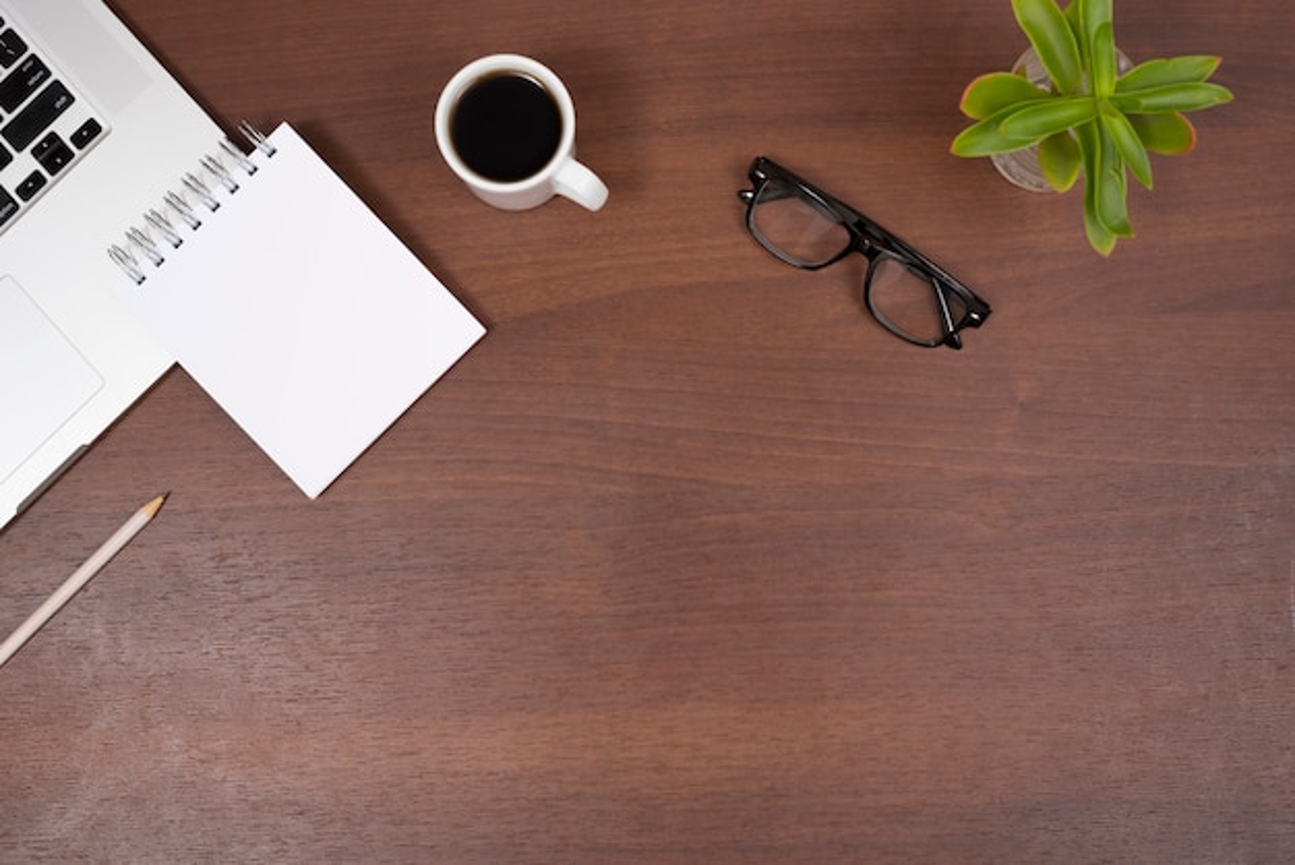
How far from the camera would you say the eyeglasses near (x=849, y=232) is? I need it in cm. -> 75.2 centimeters
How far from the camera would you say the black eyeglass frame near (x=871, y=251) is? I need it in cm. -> 74.9 centimeters
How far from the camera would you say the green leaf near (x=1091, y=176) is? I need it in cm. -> 66.7 centimeters
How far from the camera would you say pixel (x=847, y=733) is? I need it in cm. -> 74.8 centimeters
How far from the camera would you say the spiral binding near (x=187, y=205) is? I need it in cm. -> 73.9 centimeters
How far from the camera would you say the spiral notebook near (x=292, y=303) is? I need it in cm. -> 73.7 centimeters
